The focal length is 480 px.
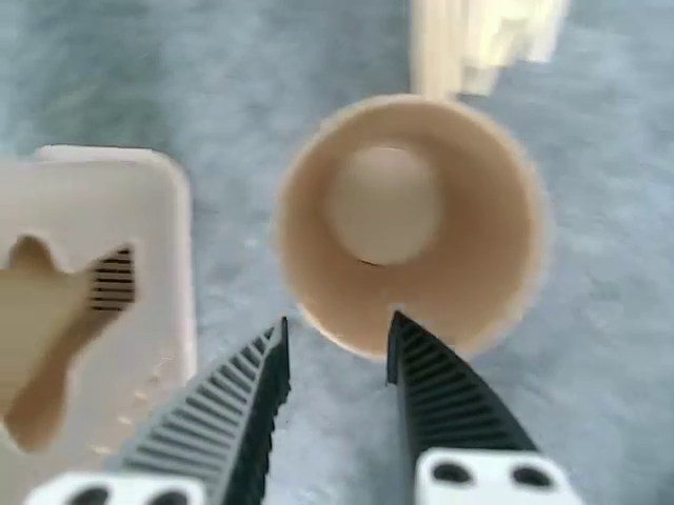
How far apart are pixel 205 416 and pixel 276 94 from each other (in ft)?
0.450

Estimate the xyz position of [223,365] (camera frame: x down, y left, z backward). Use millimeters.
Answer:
(26, 23, -106)

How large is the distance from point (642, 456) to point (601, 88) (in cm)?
18.0

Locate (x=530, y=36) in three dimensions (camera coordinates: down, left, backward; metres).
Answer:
(-0.079, -0.076, -0.180)

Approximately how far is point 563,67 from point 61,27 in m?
0.198

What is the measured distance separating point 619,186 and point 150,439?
0.638 ft

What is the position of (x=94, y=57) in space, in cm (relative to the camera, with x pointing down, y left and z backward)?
(-7.7, 9.4, -19.5)

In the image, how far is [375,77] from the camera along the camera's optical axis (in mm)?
189

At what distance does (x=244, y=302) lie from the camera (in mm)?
216

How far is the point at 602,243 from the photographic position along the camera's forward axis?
7.95 inches

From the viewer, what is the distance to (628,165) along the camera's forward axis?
192 millimetres

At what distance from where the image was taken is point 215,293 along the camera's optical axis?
8.48 inches

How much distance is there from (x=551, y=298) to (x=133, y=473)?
0.187 m

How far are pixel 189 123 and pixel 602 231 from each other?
17.7cm

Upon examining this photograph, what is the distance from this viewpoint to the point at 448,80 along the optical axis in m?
0.185

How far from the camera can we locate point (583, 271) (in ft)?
0.676

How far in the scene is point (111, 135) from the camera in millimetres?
203

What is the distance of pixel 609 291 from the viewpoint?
0.685 feet
